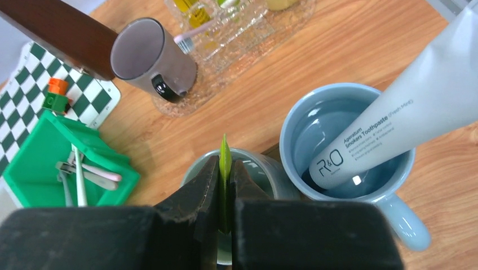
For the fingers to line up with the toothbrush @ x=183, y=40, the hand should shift 0.042 m left.
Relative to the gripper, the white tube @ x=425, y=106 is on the right.
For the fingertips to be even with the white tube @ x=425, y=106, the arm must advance 0.014 m.
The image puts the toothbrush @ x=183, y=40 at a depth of 0.217 m.
